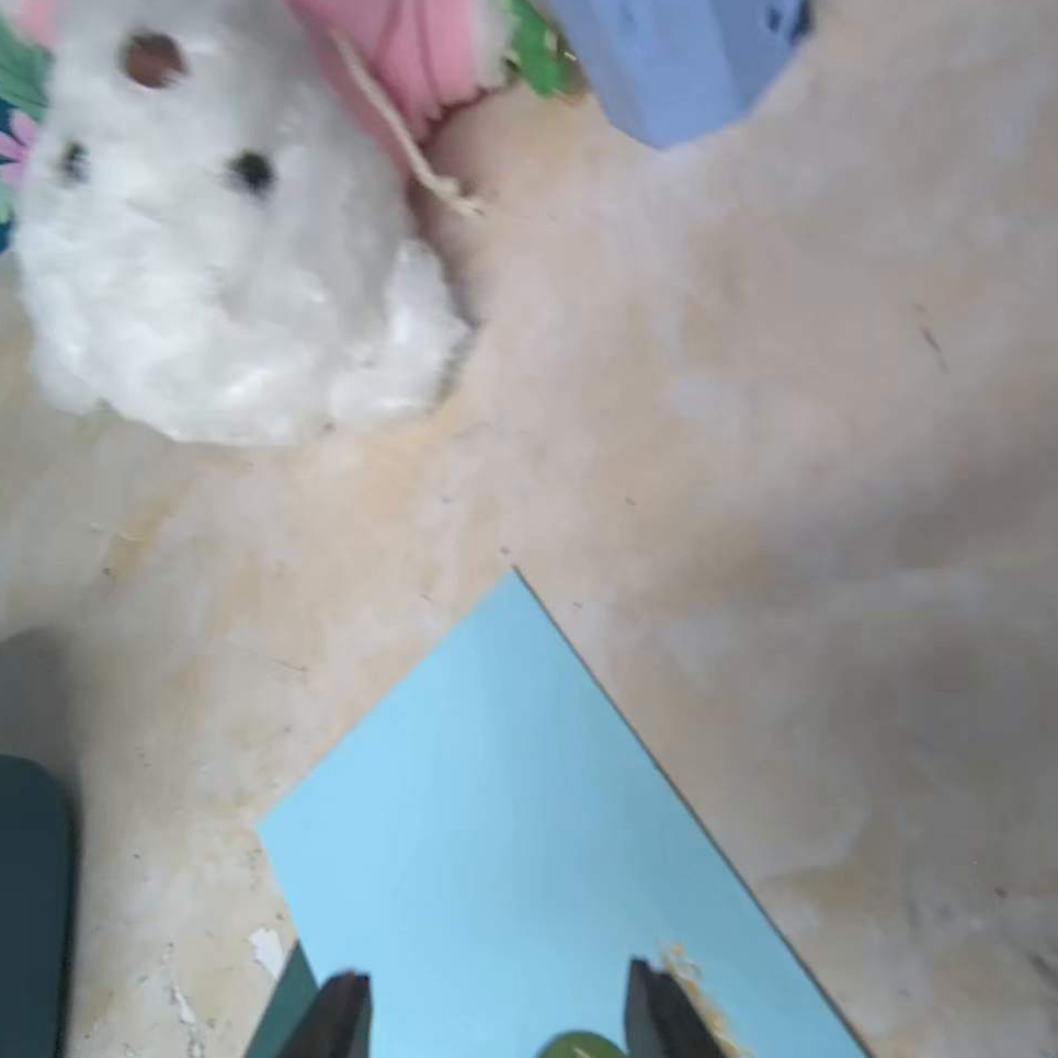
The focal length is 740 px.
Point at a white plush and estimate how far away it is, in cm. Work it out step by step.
Position in the image: (248, 316)
Edge pixels: (14, 234), (399, 175)
Span in the image = sqrt((399 - 14)^2 + (234 - 175)^2) = 389 px
Actual span ≈ 11.1 cm
Depth = focal length * actual span / span in the image = 740 * 11.1 / 389 = 21.1 cm
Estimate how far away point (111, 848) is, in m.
0.275
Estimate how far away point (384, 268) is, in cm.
22.5
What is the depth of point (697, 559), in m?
0.182
